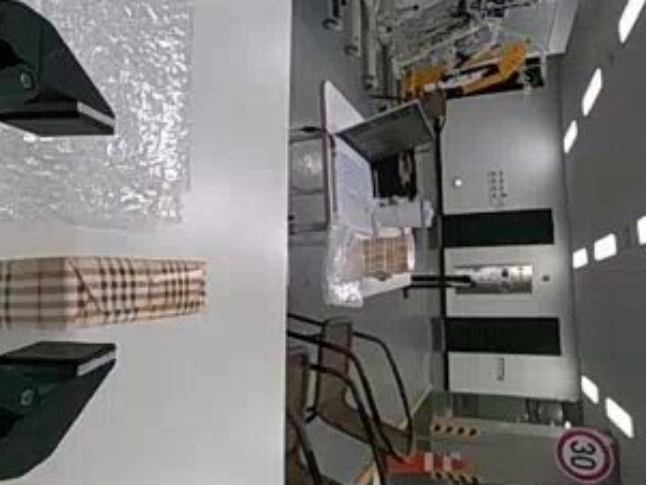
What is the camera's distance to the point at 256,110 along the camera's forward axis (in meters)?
0.61

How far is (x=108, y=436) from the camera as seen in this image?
13.84 inches

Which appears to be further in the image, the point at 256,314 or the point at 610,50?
the point at 610,50

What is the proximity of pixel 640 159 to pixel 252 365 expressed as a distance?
5.97 m

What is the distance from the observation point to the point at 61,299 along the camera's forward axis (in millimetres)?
188

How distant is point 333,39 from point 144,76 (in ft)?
11.90

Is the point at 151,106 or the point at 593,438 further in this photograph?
the point at 593,438

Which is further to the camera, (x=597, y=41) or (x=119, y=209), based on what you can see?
(x=597, y=41)

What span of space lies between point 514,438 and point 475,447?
59.9cm

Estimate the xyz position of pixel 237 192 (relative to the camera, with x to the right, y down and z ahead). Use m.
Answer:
(-0.102, -0.060, 0.551)

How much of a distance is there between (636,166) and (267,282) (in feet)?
19.71

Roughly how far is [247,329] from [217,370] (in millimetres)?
72

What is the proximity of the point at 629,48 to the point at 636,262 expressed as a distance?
2473mm

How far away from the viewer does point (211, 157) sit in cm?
50.5

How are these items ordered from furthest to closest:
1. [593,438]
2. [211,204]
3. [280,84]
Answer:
[593,438], [280,84], [211,204]

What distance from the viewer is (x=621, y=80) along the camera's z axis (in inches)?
223.19

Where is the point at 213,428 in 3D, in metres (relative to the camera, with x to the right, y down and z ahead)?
(-0.113, 0.191, 0.479)

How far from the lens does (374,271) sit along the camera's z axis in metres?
1.34

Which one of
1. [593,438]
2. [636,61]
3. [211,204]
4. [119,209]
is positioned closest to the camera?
[119,209]

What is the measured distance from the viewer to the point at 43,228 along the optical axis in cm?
30.6

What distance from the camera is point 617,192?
607.1 centimetres

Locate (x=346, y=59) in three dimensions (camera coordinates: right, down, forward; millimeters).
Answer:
(199, -1587, 4002)

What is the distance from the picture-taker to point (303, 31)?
311.4 cm
